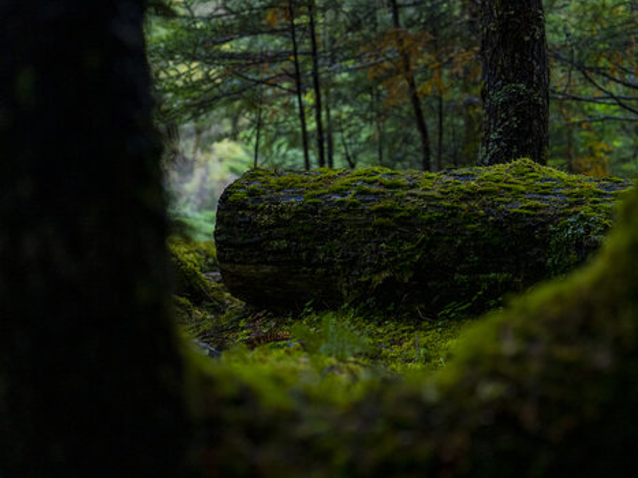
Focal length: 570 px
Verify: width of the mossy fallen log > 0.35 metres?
yes
